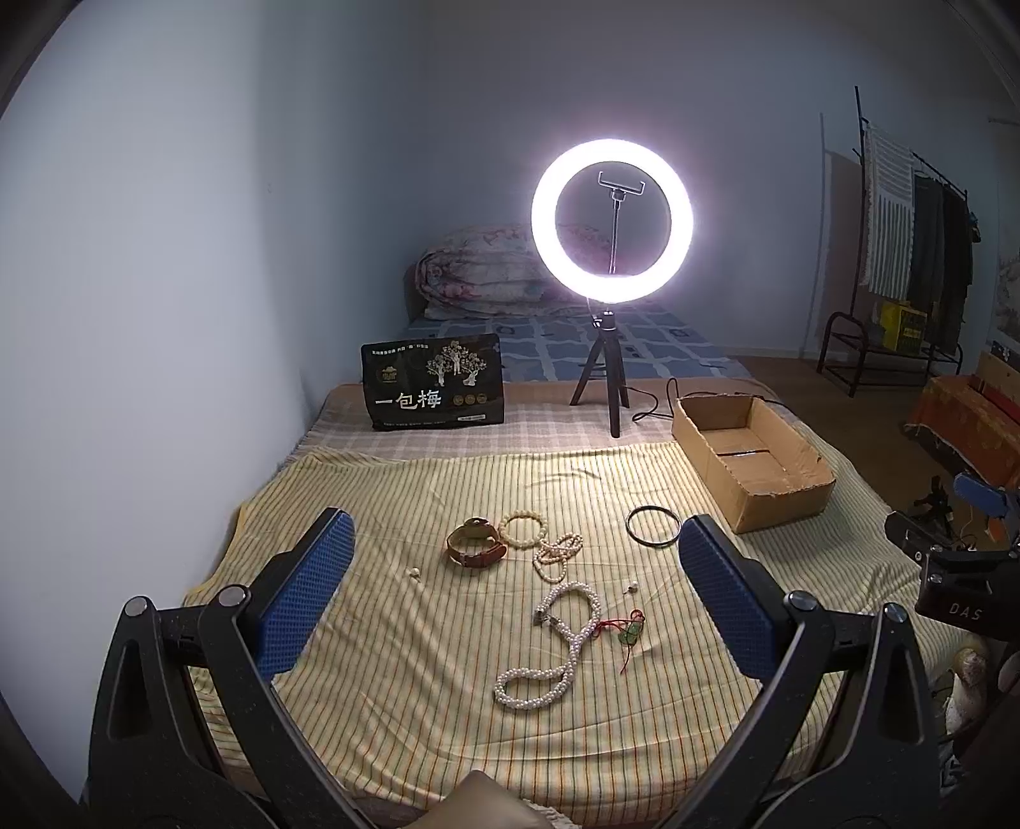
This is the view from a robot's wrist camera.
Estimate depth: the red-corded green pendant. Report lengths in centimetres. Maybe 31.0 cm.
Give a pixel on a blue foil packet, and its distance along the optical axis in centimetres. I can't answer that: there isn't a blue foil packet in the photo.
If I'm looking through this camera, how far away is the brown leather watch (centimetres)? 41.8 cm from the camera.
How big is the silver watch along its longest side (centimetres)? This image doesn't seem to have a silver watch in it.
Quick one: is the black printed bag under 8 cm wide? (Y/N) N
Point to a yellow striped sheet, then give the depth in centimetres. 395,669, 27.9 cm
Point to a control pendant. I don't see a control pendant.
